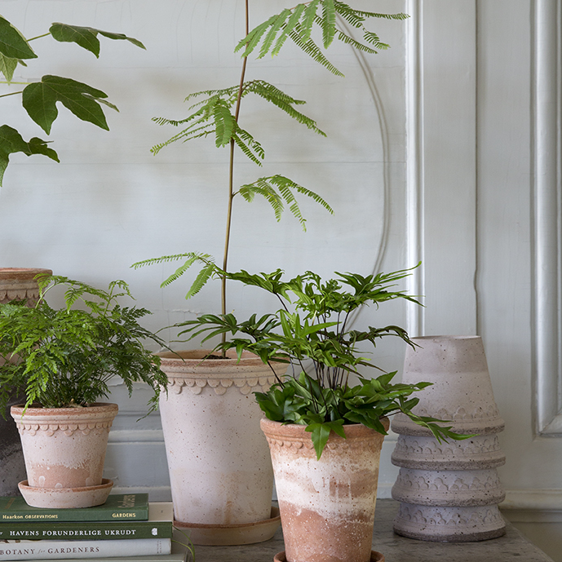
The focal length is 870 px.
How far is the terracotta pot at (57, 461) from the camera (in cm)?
106.3
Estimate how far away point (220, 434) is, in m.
1.20
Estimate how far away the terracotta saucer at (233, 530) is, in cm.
119.2
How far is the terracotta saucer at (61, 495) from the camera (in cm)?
106.5
